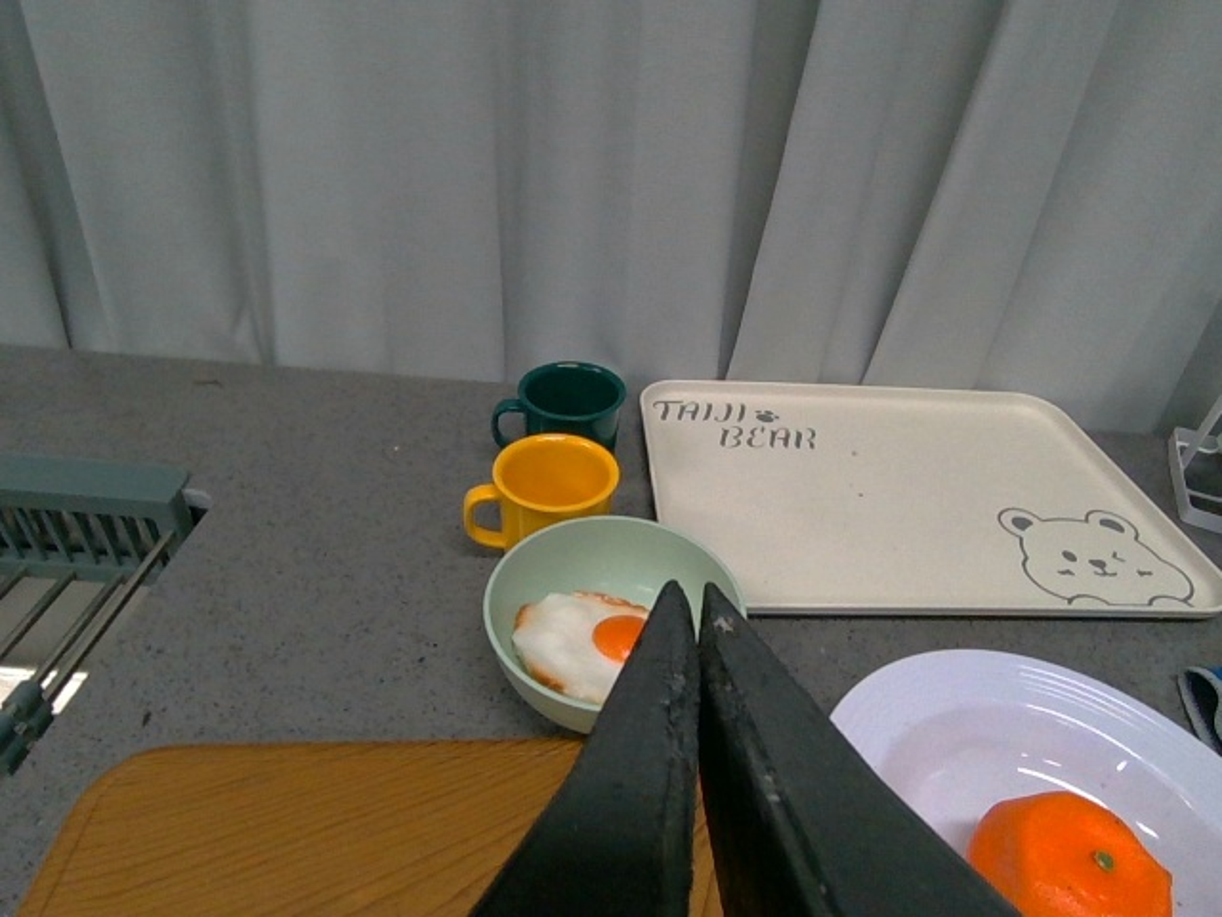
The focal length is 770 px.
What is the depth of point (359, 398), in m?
0.650
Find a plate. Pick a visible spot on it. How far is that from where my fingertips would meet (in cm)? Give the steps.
Where the fingertips would meet: pixel (686, 608), depth: about 10.2 cm
Plate: pixel (846, 497), depth: about 56.7 cm
Ahead = object depth - fingertip depth = 56.7 - 10.2 = 46.5 cm
Right of the fingertips: about 16.6 cm
Down from the fingertips: about 0.2 cm
Distance = sqrt(ahead^2 + right^2 + down^2) = sqrt(46.5^2 + 16.6^2 + 0.2^2) = 49.4 cm
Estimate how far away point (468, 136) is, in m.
0.559
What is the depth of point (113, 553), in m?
0.551
